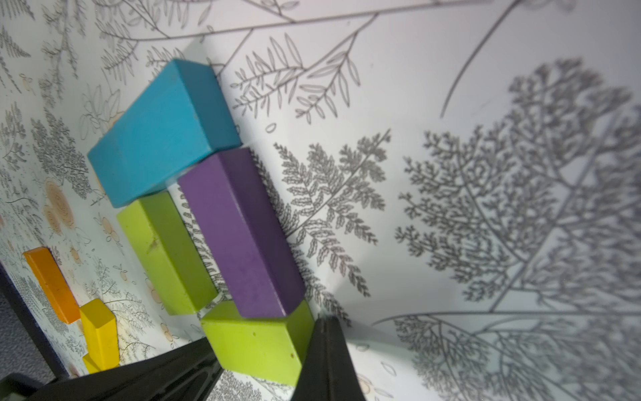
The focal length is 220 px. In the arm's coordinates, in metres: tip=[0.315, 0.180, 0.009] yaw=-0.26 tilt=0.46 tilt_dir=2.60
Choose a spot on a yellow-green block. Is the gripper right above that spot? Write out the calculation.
Yellow-green block: at (150, 220)
Spot straight below the gripper: (327, 326)
Gap right in the picture ≈ -0.086 m
Gap up in the picture ≈ 0.035 m
Picture right, in the arm's axes = (cos(yaw), sin(yaw)) = (cos(-0.26), sin(-0.26)) = (0.966, -0.257)
Picture up, in the arm's axes = (-sin(yaw), cos(yaw)) = (0.257, 0.966)
Move = gap right × picture right + gap up × picture up = -0.086 × (0.966, -0.257) + 0.035 × (0.257, 0.966) = (-0.074, 0.056) m
New position = tip + move = (0.315, 0.180) + (-0.074, 0.056) = (0.241, 0.236) m
Distance to move = √((-0.074)² + 0.056²) = 0.093 m
Lined up (within 0.02 m)? 0.093 ≥ 0.02, so no
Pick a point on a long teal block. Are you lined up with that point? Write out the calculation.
Long teal block: at (177, 126)
Spot straight below the gripper: (327, 326)
Gap right in the picture ≈ -0.050 m
Gap up in the picture ≈ 0.077 m
Picture right, in the arm's axes = (cos(yaw), sin(yaw)) = (cos(-0.26), sin(-0.26)) = (0.966, -0.257)
Picture up, in the arm's axes = (-sin(yaw), cos(yaw)) = (0.257, 0.966)
Move = gap right × picture right + gap up × picture up = -0.050 × (0.966, -0.257) + 0.077 × (0.257, 0.966) = (-0.029, 0.087) m
New position = tip + move = (0.315, 0.180) + (-0.029, 0.087) = (0.286, 0.267) m
Distance to move = √((-0.029)² + 0.087²) = 0.092 m
Lined up (within 0.02 m)? 0.092 ≥ 0.02, so no
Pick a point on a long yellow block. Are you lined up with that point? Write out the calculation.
Long yellow block: at (98, 319)
Spot straight below the gripper: (327, 326)
Gap right in the picture ≈ -0.232 m
Gap up in the picture ≈ -0.090 m (as if seen from straight overhead; perspective puts the point's pixel above the landing spot)
Picture right, in the arm's axes = (cos(yaw), sin(yaw)) = (cos(-0.26), sin(-0.26)) = (0.966, -0.257)
Picture up, in the arm's axes = (-sin(yaw), cos(yaw)) = (0.257, 0.966)
Move = gap right × picture right + gap up × picture up = -0.232 × (0.966, -0.257) + (-0.090) × (0.257, 0.966) = (-0.247, -0.027) m
New position = tip + move = (0.315, 0.180) + (-0.247, -0.027) = (0.068, 0.153) m
Distance to move = √((-0.247)² + (-0.027)²) = 0.248 m
Lined up (within 0.02 m)? 0.248 ≥ 0.02, so no
